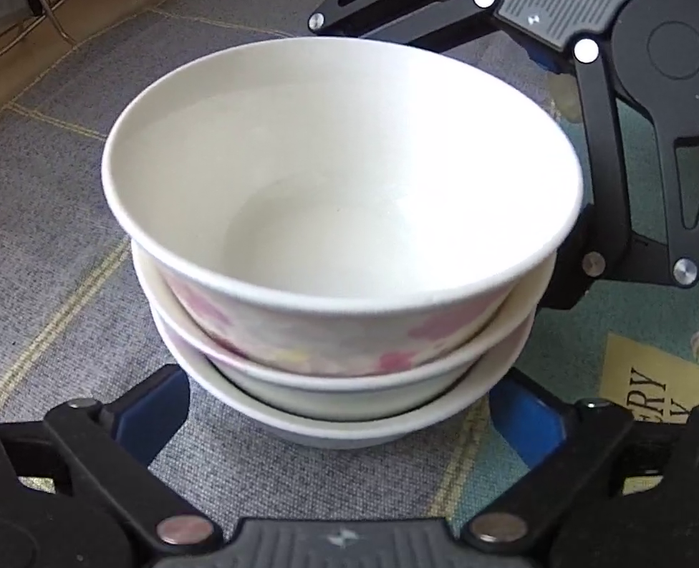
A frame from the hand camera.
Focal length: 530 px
Measured from the camera, the point at column 86, row 79 is 30.1 centimeters away.
Looking through the camera, the point at column 273, row 327 is about 9.1 centimeters away.
The depth at the point at column 485, row 199 is 14.4 centimeters.
From the lens, the point at column 420, row 88 is about 15.5 centimeters away.
The depth at the point at column 7, row 268 is 20.3 centimeters.
